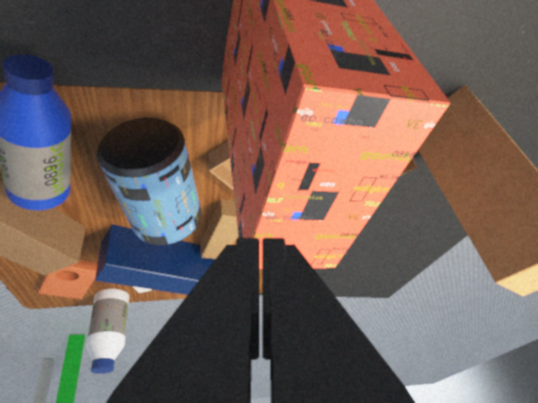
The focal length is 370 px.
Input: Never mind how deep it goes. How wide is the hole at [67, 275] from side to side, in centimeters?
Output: 2.9
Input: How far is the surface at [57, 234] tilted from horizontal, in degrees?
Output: 90
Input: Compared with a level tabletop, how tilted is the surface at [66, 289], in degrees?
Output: 0
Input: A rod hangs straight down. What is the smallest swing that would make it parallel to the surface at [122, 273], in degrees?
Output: 89
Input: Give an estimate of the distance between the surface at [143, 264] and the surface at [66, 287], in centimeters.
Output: 16.8
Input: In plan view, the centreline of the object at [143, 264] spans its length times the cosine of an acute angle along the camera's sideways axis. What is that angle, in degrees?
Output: 35
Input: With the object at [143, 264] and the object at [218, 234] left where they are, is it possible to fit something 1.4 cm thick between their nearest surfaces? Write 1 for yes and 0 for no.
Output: 0
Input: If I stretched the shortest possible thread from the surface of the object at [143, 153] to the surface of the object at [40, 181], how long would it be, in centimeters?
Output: 2.3
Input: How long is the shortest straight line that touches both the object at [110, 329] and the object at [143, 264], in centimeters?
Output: 12.3
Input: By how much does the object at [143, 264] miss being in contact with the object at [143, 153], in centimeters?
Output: 6.3
